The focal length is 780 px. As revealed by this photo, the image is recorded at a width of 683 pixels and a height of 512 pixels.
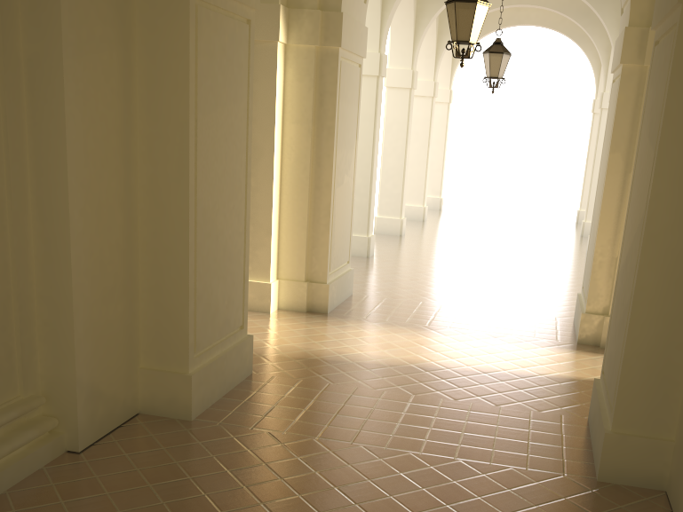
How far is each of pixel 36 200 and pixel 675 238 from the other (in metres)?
4.64

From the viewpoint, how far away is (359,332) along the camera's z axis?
1021 cm

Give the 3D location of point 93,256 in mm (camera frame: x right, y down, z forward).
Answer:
(-1880, 13, 6083)

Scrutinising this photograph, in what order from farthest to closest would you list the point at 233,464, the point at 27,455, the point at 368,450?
the point at 368,450
the point at 233,464
the point at 27,455

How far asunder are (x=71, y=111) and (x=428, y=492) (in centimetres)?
374

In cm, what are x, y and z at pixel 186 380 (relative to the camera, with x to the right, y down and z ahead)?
(-135, 109, 678)

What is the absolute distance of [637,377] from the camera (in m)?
5.86

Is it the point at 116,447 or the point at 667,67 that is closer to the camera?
the point at 667,67

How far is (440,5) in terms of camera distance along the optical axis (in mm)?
19028

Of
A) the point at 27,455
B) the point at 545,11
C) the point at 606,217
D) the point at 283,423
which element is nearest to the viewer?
the point at 27,455

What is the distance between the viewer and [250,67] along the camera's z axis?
7672mm

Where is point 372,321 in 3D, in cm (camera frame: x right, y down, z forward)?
(43, 92, 1084)

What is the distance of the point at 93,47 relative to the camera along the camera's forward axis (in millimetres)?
5928

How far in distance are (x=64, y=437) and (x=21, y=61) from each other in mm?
2735

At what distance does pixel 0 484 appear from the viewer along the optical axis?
17.5ft

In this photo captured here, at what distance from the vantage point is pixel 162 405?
688 cm

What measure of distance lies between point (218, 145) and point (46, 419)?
273 cm

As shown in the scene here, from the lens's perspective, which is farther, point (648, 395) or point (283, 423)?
point (283, 423)

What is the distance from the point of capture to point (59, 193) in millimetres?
5740

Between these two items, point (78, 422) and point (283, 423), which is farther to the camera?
point (283, 423)

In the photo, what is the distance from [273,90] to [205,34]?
3.88 meters

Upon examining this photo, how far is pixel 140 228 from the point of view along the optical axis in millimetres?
6731

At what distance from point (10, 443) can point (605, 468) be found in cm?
448
